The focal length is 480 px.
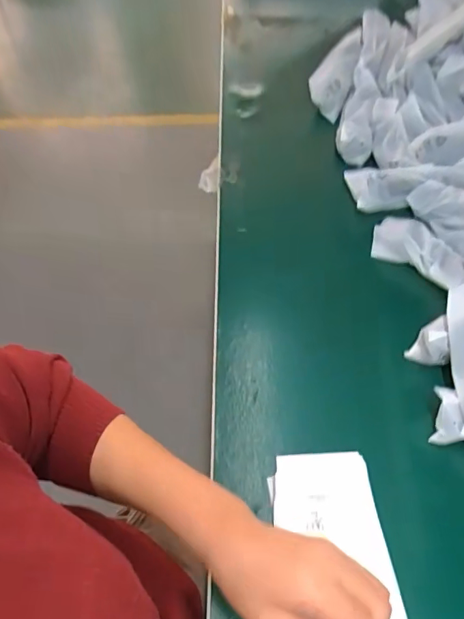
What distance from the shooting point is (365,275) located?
58.1 cm

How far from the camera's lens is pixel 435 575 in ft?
1.32

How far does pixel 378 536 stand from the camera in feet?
1.16

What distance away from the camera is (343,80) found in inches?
28.98

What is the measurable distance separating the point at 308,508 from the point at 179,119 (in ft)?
6.68

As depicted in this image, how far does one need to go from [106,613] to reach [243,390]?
27.2cm

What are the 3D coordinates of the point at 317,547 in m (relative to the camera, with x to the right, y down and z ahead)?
(0.055, 0.154, 0.278)

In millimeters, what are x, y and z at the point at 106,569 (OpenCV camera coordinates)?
(-68, 140, 231)

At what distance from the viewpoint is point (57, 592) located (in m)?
0.20

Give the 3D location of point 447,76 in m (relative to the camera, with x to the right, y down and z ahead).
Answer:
(0.266, -0.261, 0.689)

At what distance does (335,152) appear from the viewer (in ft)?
2.28

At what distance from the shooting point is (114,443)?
35.3 centimetres

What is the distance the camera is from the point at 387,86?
73.2 centimetres

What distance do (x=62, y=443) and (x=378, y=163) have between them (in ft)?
1.70

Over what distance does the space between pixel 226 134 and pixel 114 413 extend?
492 mm

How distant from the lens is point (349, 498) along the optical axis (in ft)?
1.21

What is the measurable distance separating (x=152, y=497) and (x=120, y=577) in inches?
3.50
